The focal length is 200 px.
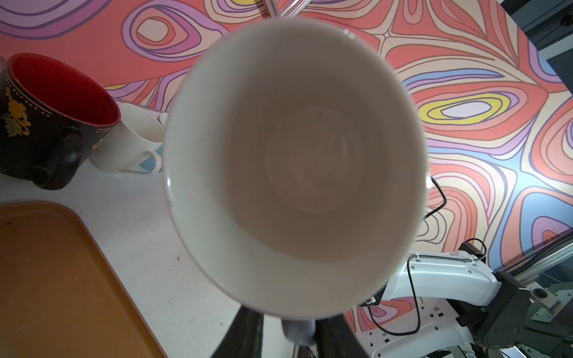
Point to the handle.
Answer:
(299, 330)

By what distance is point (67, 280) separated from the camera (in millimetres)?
230

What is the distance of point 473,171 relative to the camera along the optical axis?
0.60 m

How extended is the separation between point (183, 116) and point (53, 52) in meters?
0.54

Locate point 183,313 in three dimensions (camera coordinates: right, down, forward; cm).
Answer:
(-16.7, 20.3, 31.7)

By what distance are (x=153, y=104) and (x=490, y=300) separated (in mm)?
875

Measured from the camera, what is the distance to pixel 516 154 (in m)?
0.57

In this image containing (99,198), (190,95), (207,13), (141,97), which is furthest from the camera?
(141,97)

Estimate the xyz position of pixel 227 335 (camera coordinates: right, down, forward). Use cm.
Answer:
(-1.9, 4.7, 6.3)

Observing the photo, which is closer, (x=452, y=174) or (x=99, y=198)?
(x=99, y=198)

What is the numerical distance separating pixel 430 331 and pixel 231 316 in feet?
1.17

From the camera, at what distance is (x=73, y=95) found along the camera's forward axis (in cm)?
28.2

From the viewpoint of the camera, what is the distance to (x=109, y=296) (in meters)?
0.25

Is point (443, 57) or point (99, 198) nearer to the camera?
point (99, 198)

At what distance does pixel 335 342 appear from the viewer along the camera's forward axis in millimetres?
59

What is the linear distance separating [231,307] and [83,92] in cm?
41.7

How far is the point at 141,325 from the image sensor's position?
0.859ft

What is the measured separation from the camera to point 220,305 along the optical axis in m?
0.38
